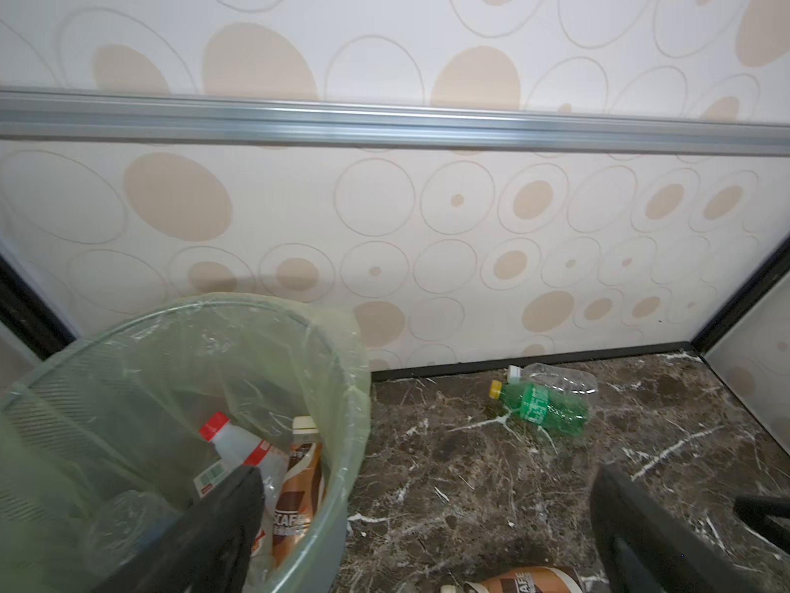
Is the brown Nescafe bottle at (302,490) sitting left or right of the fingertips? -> left
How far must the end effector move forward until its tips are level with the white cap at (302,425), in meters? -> 0.230
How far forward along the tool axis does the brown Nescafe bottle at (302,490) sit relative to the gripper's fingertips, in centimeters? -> 17.7
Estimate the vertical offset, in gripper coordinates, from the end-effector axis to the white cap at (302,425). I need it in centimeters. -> 21.7 down
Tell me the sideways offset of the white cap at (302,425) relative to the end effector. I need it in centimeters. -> 14.3 left
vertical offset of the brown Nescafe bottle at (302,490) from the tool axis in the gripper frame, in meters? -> 0.254 down
